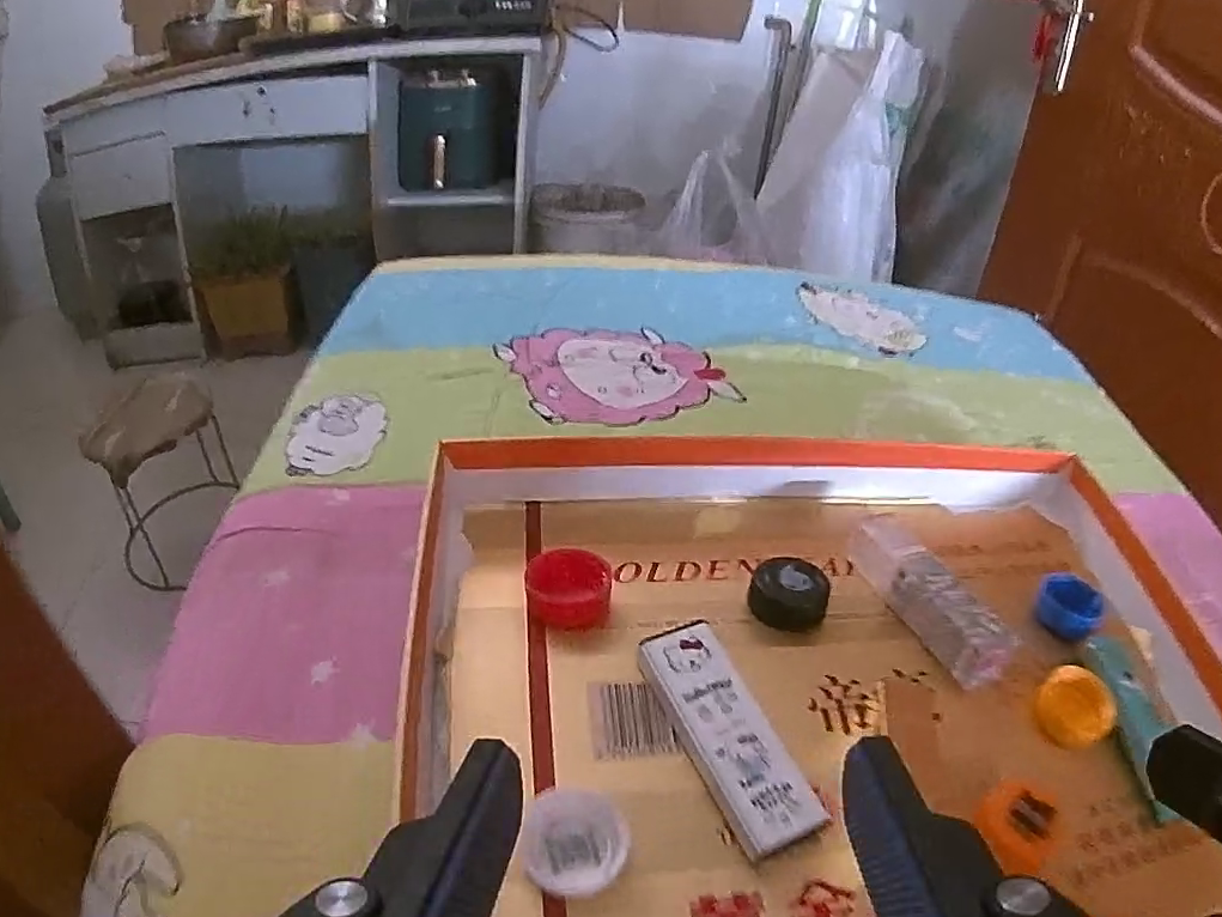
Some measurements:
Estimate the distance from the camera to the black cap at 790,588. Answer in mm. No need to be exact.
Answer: approximately 259 mm
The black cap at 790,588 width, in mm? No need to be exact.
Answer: approximately 28 mm
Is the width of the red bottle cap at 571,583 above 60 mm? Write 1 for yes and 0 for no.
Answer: 0
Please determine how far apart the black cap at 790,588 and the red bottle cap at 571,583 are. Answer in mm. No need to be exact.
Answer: approximately 77 mm
